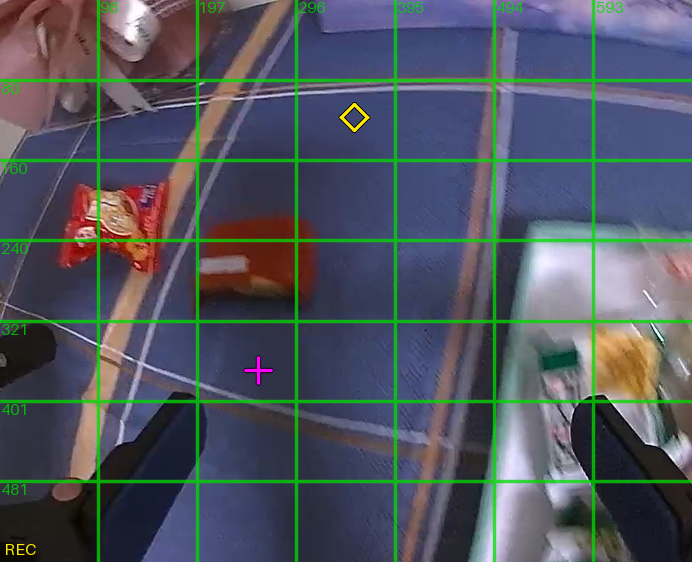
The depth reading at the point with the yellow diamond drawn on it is twenty-nine centimetres.
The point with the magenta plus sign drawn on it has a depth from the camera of twenty-four centimetres.
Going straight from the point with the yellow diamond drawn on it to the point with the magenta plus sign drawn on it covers eighteen centimetres.
